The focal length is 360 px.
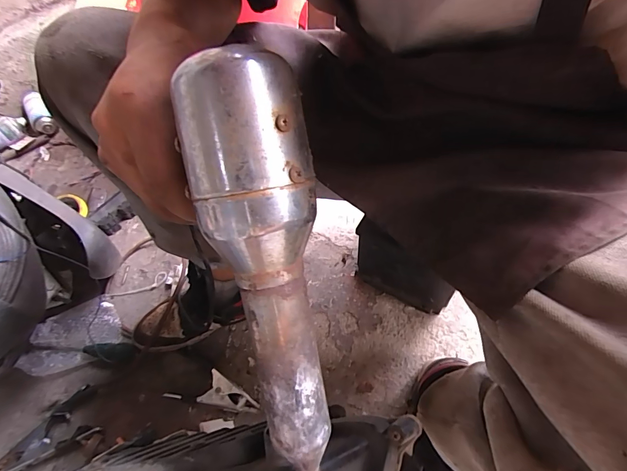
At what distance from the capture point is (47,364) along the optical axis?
0.619 m

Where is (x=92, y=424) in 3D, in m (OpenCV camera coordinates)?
(-0.363, 0.310, 0.584)

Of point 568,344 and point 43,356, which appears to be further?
point 43,356

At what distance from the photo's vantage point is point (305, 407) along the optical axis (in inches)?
6.84

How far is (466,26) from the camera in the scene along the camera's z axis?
8.62 inches

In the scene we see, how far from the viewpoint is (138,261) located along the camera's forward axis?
2.435 ft

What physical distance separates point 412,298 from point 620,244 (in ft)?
1.404

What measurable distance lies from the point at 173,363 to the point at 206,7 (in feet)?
1.809

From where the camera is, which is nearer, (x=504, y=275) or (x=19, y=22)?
(x=504, y=275)

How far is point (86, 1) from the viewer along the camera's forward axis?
0.840 meters

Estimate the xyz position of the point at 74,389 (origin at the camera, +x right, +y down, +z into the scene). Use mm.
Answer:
(-406, 262, 602)

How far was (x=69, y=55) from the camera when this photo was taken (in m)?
0.297

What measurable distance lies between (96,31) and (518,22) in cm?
32.4

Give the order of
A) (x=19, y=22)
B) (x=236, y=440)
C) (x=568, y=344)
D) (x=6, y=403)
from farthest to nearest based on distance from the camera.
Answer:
1. (x=19, y=22)
2. (x=6, y=403)
3. (x=236, y=440)
4. (x=568, y=344)

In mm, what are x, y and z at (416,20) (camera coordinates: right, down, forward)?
(72, -151, 250)

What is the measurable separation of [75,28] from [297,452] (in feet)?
1.201

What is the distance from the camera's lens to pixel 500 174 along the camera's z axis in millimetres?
303

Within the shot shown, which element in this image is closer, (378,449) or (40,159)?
(378,449)

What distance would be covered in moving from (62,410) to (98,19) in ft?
1.900

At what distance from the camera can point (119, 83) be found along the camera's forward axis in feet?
0.540

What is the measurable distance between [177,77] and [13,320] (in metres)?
0.473

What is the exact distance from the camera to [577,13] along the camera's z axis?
0.170 metres

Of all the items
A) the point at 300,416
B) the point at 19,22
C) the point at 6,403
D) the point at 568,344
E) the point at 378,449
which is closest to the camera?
the point at 300,416
